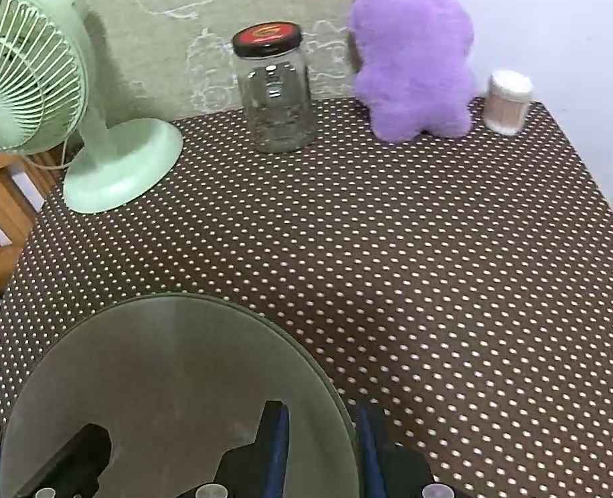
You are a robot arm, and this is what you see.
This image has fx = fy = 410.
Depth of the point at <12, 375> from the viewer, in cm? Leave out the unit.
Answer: 31.9
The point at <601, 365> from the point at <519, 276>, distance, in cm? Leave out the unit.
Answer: 10.8
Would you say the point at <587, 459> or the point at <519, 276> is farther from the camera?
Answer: point at <519, 276>
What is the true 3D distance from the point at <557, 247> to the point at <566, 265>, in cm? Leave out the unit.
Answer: 2.1
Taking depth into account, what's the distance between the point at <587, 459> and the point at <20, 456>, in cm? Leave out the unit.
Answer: 34.2
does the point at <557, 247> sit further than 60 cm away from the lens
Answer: no
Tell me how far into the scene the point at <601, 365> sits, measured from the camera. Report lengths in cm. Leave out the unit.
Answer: 26.7
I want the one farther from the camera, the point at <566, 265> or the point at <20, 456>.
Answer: point at <566, 265>
